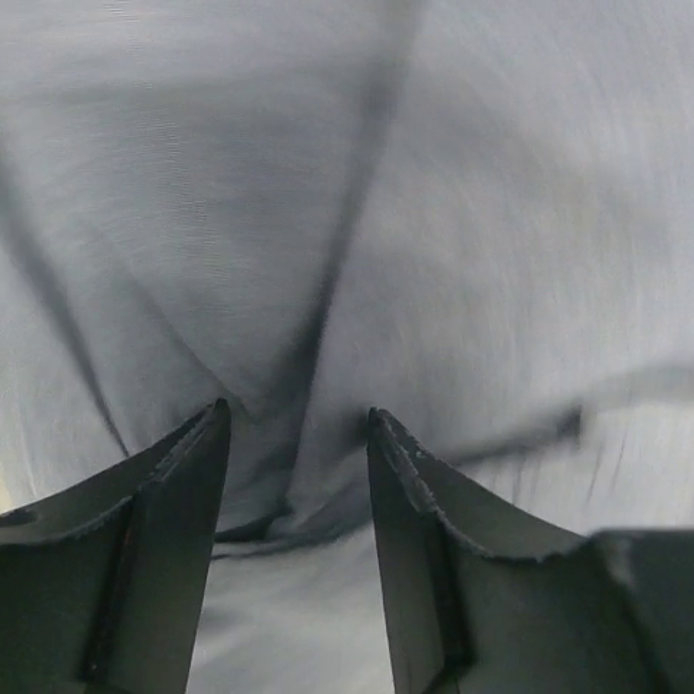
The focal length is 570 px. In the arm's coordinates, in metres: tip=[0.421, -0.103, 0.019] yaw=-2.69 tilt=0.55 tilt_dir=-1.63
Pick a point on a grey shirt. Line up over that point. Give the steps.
Grey shirt: at (479, 217)
Going straight down, the gripper lands at: (289, 407)
Offset right in the picture ≈ 0.053 m
Offset up in the picture ≈ 0.049 m
Picture right, in the arm's axes = (cos(yaw), sin(yaw)) = (cos(-2.69), sin(-2.69)) = (-0.900, -0.436)
Picture up, in the arm's axes = (-sin(yaw), cos(yaw)) = (0.436, -0.900)
Move = offset right × picture right + offset up × picture up = 0.053 × (-0.900, -0.436) + 0.049 × (0.436, -0.900) = (-0.026, -0.067) m
New position = tip + move = (0.421, -0.103) + (-0.026, -0.067) = (0.395, -0.170) m
Length of the move = √((-0.026)² + (-0.067)²) = 0.072 m
Lined up already (within 0.02 m)? 0.072 ≥ 0.02, so no
